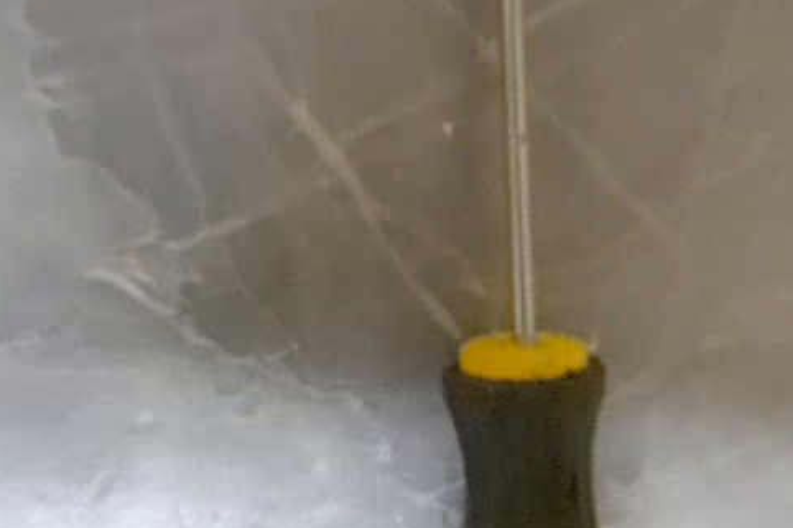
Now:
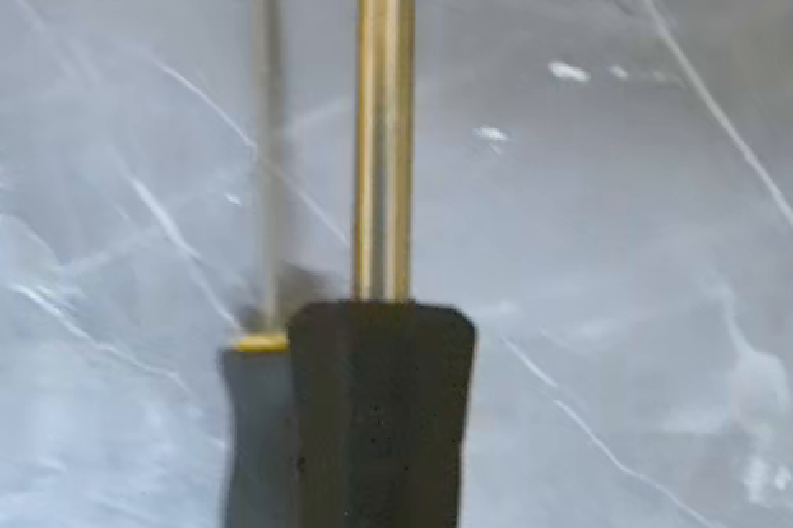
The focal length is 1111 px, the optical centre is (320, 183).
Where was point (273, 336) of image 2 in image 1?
[532, 350]
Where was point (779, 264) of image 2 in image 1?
out of view
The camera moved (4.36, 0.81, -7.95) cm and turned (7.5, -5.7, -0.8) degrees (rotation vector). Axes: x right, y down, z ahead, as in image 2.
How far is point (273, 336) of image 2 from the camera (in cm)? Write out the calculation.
Same point in image 1: (532, 350)
Lens distortion: small, but non-square pixels can throw off triangulation
Depth by eye ≈ 20.5 cm
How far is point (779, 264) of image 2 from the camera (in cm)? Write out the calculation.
Same point in image 1: out of view, so can't triangulate
Depth by eye ≈ 20.2 cm
